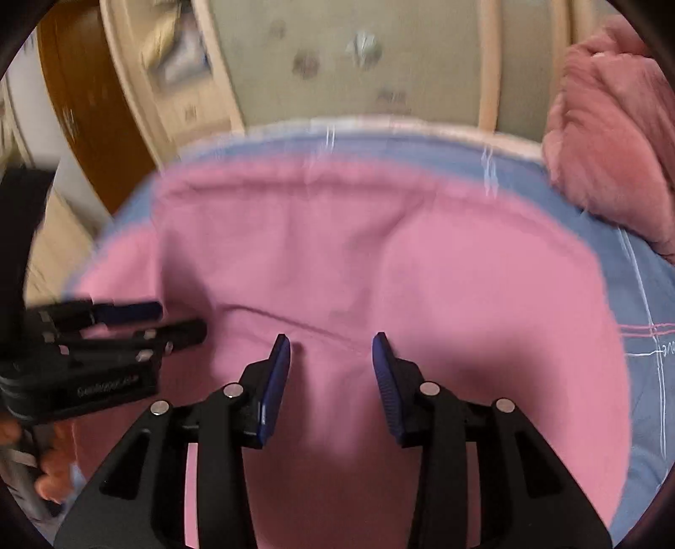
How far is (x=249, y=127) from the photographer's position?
820mm

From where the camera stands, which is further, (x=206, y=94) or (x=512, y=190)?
(x=206, y=94)

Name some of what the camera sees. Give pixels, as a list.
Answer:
- pink garment [379,253]
- brown door [85,105]

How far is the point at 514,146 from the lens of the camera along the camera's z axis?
18.77 inches

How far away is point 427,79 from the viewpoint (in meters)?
0.547

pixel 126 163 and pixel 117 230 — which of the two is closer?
pixel 117 230

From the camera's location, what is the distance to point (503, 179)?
0.395 metres

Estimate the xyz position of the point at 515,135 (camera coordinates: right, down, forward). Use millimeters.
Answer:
(563, -445, 579)

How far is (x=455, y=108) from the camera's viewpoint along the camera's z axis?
591mm

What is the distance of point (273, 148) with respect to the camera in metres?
0.545

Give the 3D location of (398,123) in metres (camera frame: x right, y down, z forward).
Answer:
(0.161, -0.390, 0.563)

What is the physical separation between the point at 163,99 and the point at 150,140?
0.210 m

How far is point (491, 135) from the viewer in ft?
1.693

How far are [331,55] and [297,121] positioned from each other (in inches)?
10.67

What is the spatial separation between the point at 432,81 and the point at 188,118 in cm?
99.8

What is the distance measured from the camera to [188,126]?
2.973ft

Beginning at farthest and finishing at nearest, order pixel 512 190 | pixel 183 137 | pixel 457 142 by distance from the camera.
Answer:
pixel 183 137 → pixel 457 142 → pixel 512 190

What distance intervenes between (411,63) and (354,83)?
0.603 ft
